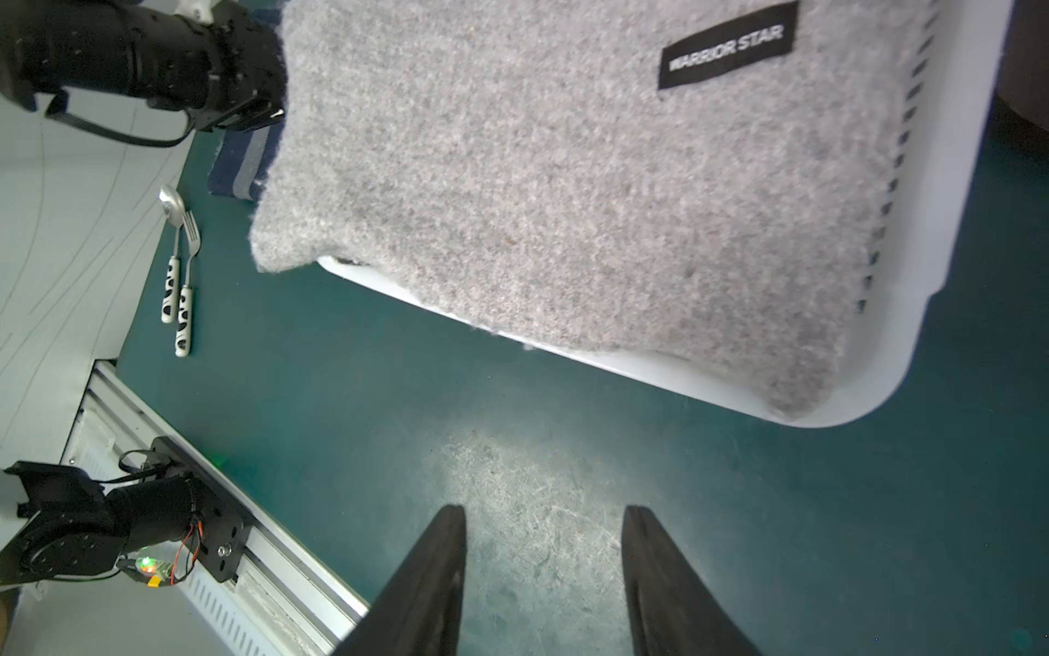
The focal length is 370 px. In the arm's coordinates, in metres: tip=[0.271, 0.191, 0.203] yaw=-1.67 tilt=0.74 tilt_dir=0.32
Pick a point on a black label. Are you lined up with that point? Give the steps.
Black label: pixel (730, 45)
Spot straight below the gripper: (624, 450)
Gap right in the picture ≈ 0.063 m
Gap up in the picture ≈ 0.158 m
Picture right, in the arm's axes = (cos(yaw), sin(yaw)) = (cos(-1.67), sin(-1.67)) = (-0.099, -0.995)
Picture up, in the arm's axes = (-sin(yaw), cos(yaw)) = (0.995, -0.099)
Move = gap right × picture right + gap up × picture up = 0.063 × (-0.099, -0.995) + 0.158 × (0.995, -0.099) = (0.151, -0.078) m
Target = tip + move = (0.271, 0.191) + (0.151, -0.078) = (0.422, 0.113) m
Distance to move = √(0.151² + (-0.078)²) = 0.170 m
Lined up (within 0.02 m)? 0.170 ≥ 0.02, so no
